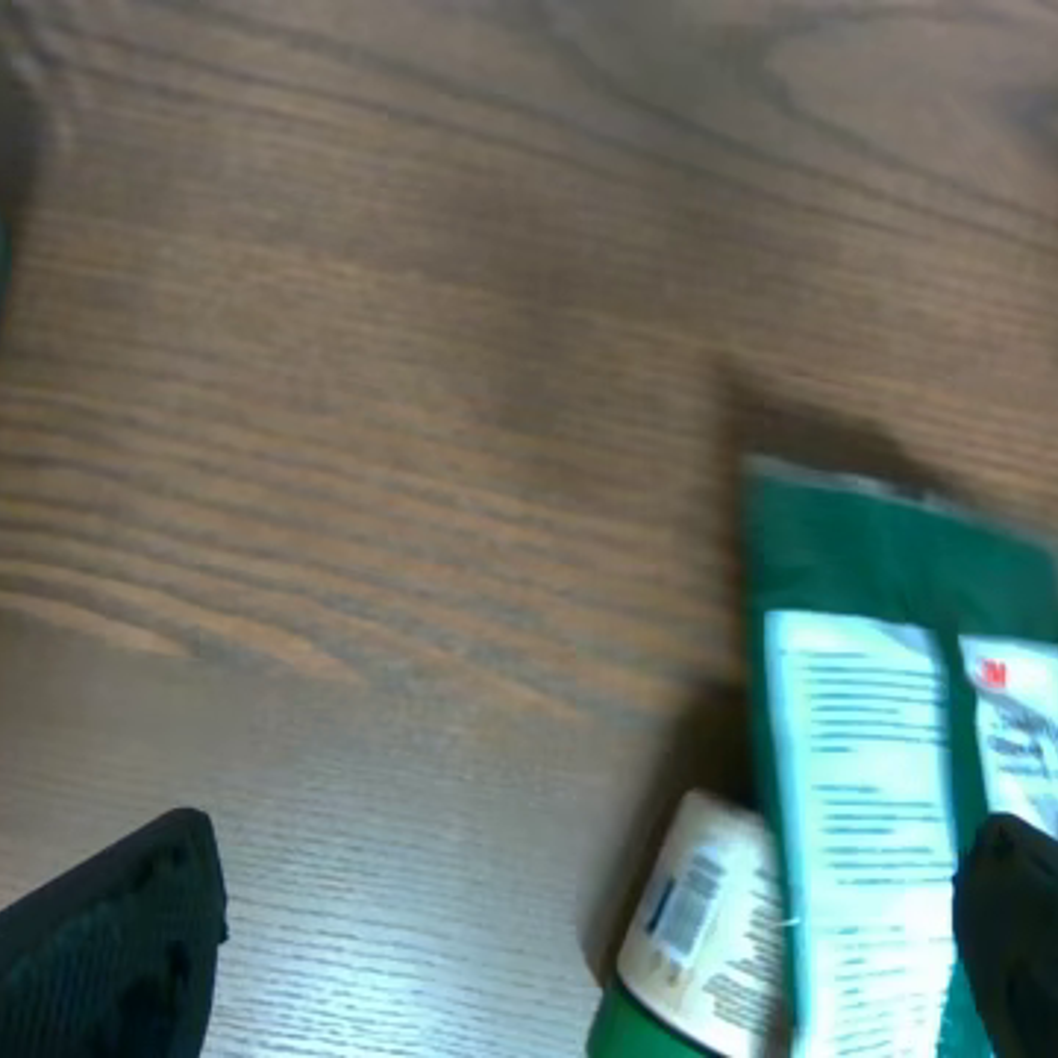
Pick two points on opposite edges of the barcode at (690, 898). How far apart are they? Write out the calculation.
Real span ~ 2.7 cm
Endpoints: (673, 952), (705, 855)
Apparent span = sqrt((705 - 673)**2 + (952 - 855)**2) = 102 px
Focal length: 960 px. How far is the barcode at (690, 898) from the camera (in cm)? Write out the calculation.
Depth = focal length * real span / apparent span = 960 * 2.7 / 102 = 25.4 cm
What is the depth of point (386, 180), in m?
0.338
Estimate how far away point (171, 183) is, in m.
0.331
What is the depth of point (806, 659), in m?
0.239
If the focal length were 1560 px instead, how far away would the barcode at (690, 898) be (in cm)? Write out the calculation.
Depth = focal length * real span / apparent span = 1560 * 2.7 / 102 = 41.3 cm
